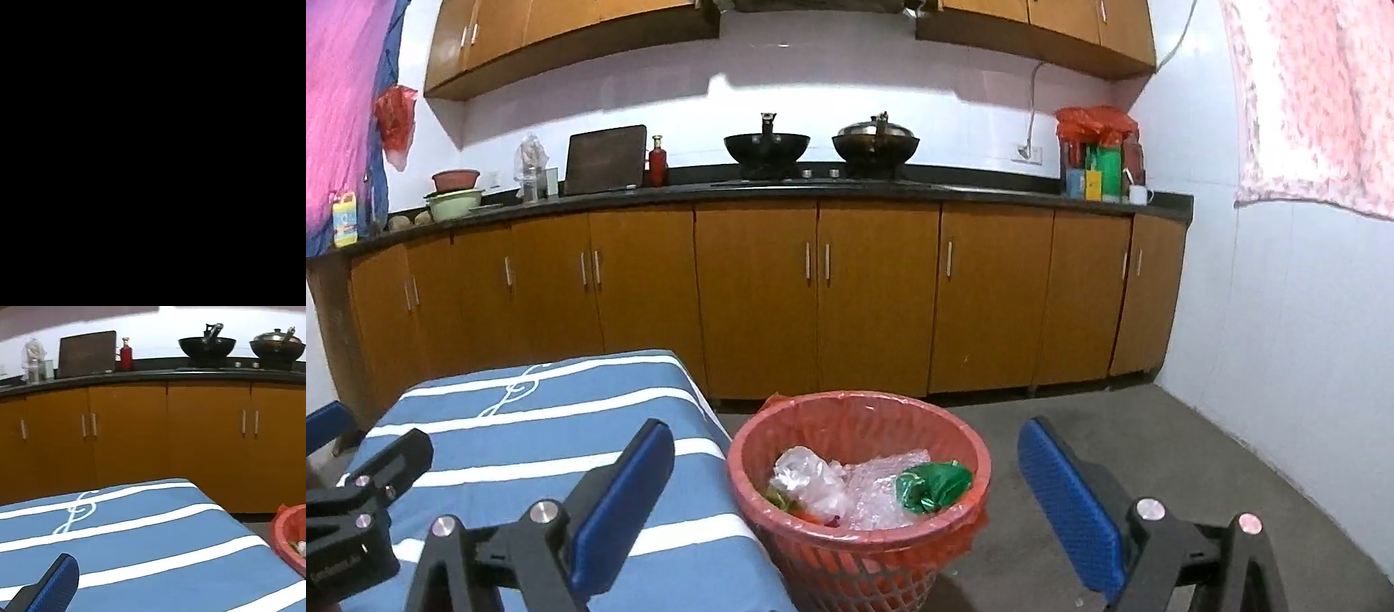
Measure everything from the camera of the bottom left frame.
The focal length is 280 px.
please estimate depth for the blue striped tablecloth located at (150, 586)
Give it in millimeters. 333 mm
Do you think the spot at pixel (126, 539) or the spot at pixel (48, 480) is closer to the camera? The spot at pixel (126, 539)
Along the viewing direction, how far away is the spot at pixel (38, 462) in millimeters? 1426 mm
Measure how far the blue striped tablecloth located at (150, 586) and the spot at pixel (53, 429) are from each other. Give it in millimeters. 1184 mm
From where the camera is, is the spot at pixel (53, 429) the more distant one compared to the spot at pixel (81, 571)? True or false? True
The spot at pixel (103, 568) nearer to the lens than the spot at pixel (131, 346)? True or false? True
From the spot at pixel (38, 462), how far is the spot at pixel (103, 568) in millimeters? 1199 mm
